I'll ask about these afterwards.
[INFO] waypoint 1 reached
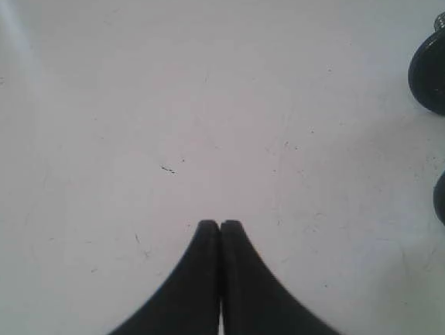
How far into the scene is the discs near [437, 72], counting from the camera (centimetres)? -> about 33.5 centimeters
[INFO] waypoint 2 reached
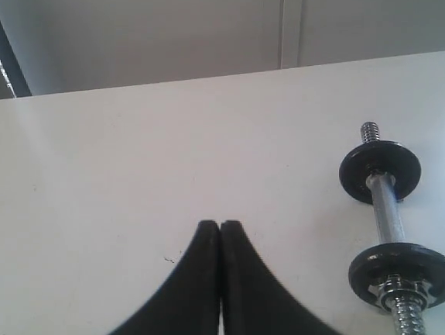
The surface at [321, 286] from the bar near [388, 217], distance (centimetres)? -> about 9.9 centimeters
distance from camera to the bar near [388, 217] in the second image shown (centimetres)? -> about 40.1 centimeters
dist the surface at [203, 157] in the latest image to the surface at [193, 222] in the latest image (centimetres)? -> about 13.7 centimeters
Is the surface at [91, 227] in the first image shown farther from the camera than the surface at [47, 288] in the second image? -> nope
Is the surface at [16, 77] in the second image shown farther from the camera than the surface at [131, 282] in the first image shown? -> yep
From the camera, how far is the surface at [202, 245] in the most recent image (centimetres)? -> about 9.9 centimeters
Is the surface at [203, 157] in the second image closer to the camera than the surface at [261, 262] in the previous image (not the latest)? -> nope
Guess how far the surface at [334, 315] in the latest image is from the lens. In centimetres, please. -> about 38.0 centimeters
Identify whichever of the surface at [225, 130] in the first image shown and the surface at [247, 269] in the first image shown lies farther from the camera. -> the surface at [225, 130] in the first image shown
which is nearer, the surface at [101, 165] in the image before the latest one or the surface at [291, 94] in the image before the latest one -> the surface at [101, 165] in the image before the latest one
